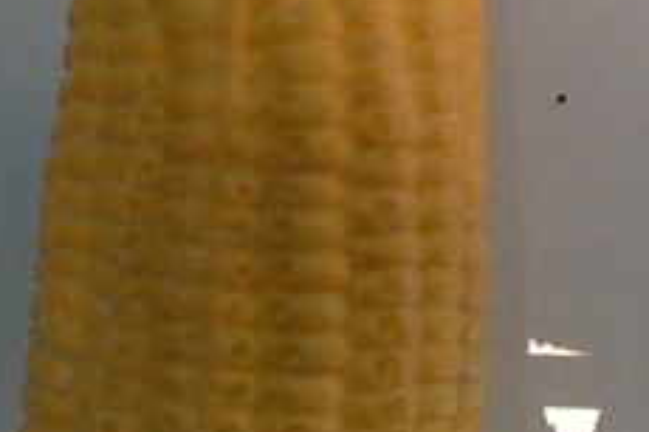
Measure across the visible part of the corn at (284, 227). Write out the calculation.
True size ≈ 4.6 cm
Edge pixels: (40, 211), (482, 240)
Apparent size = √((482 - 40)² + (240 - 211)²) = 443 px
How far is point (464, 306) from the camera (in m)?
0.115
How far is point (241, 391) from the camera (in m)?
0.104
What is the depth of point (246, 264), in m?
0.105
